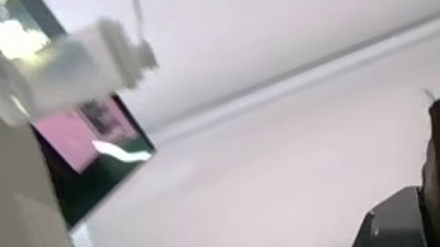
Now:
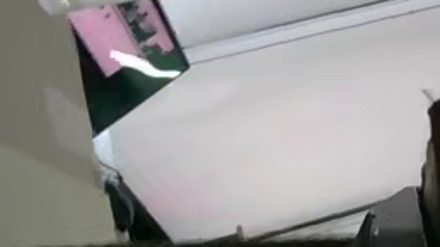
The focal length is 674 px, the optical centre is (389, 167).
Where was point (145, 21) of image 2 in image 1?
[106, 114]
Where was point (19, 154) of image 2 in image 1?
out of view
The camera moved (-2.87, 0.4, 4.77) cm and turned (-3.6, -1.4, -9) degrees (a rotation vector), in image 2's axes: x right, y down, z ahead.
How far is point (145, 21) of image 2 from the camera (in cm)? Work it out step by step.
In image 1: (106, 114)
Lens distortion: small
Without the rotation = (106, 114) rotated by (3.6, 1.4, 9) degrees = (138, 30)
Disparity in y = 30 - 21 = 9 px, too small to triangulate
Estimated depth ≈ 110.7 cm
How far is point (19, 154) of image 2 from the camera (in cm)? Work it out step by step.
In image 1: out of view, so can't triangulate
Estimated depth ≈ 47.4 cm
